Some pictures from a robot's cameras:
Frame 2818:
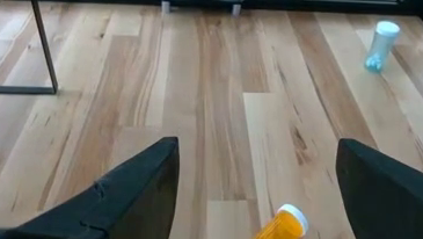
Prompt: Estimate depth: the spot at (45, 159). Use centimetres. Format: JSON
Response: {"estimate_cm": 35.4}

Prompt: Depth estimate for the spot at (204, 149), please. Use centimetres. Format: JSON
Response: {"estimate_cm": 37.1}

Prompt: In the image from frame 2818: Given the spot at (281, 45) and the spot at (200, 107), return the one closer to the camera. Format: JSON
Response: {"estimate": "spot at (200, 107)"}

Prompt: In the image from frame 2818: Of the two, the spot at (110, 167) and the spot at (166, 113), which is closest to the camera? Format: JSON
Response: {"estimate": "spot at (110, 167)"}

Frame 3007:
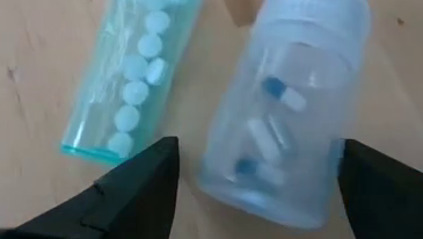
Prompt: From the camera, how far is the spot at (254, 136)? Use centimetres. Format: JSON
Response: {"estimate_cm": 10.7}

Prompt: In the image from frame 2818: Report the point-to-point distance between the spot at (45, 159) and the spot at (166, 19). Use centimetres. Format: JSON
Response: {"estimate_cm": 28.0}

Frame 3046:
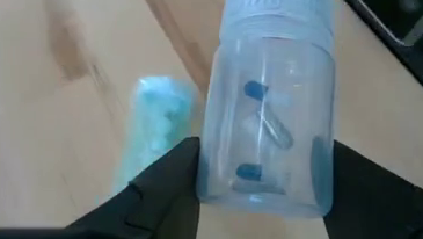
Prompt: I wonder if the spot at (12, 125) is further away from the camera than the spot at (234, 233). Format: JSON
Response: {"estimate": true}

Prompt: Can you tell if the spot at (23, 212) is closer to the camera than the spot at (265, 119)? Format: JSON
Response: {"estimate": false}

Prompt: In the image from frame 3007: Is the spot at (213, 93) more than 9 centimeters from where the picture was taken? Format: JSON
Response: {"estimate": true}

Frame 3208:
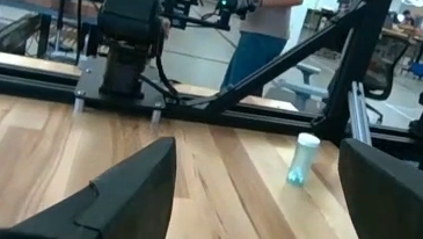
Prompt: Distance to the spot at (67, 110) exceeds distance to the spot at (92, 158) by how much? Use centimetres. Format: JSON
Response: {"estimate_cm": 9.5}

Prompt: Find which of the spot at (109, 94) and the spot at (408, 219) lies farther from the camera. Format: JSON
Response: {"estimate": "spot at (109, 94)"}

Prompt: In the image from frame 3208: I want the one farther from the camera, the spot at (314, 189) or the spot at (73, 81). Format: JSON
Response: {"estimate": "spot at (73, 81)"}

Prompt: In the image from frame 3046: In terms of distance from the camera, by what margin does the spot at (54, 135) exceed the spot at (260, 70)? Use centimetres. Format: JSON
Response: {"estimate_cm": 9.8}

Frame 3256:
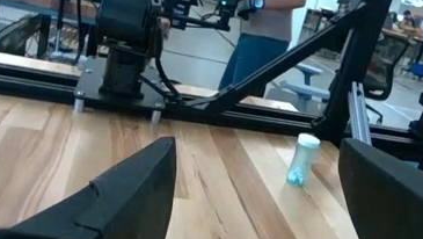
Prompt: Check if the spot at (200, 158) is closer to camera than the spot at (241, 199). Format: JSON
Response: {"estimate": false}

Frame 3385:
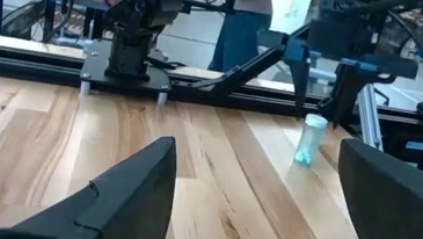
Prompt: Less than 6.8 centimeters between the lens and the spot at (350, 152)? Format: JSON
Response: {"estimate": false}

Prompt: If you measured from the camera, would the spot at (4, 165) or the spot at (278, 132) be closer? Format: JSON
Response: {"estimate": "spot at (4, 165)"}

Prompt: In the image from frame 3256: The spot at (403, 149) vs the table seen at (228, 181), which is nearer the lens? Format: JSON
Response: {"estimate": "table seen at (228, 181)"}

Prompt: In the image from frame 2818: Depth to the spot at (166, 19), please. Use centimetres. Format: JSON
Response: {"estimate_cm": 54.7}

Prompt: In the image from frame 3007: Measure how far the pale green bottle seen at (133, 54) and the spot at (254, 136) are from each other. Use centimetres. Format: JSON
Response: {"estimate_cm": 4.2}

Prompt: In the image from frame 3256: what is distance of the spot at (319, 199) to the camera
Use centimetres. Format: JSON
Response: {"estimate_cm": 45.8}

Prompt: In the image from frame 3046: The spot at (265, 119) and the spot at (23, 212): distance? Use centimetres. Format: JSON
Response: {"estimate_cm": 13.7}

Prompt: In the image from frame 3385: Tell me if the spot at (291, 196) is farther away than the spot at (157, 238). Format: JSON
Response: {"estimate": true}

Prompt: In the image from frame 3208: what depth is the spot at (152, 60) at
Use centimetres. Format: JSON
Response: {"estimate_cm": 57.3}

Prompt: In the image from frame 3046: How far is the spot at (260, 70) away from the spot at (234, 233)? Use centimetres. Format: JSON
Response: {"estimate_cm": 9.7}

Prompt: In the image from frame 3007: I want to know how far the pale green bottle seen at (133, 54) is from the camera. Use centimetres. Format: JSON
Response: {"estimate_cm": 11.0}

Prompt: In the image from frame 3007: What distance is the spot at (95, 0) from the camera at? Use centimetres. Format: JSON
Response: {"estimate_cm": 13.1}

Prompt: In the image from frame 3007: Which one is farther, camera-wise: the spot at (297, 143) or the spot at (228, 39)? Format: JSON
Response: {"estimate": "spot at (228, 39)"}

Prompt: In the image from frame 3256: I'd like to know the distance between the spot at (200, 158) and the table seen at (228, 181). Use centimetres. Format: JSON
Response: {"estimate_cm": 5.6}

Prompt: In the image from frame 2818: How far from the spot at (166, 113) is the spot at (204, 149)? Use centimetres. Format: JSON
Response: {"estimate_cm": 6.3}

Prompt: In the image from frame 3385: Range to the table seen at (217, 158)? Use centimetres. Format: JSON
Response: {"estimate_cm": 44.5}

